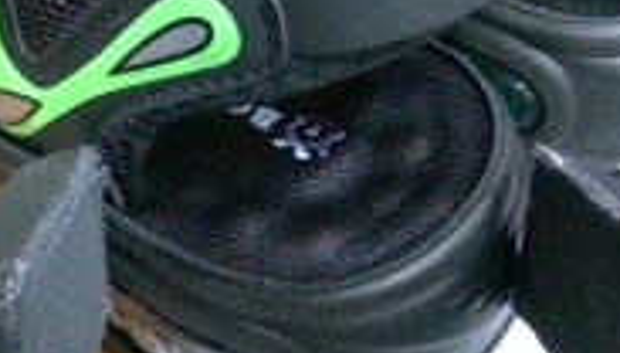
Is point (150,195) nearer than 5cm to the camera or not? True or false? false
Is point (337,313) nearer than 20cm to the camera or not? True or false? true
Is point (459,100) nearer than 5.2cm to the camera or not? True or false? false
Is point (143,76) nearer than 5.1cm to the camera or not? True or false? false
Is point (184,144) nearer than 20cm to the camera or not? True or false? true
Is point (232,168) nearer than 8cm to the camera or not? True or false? false
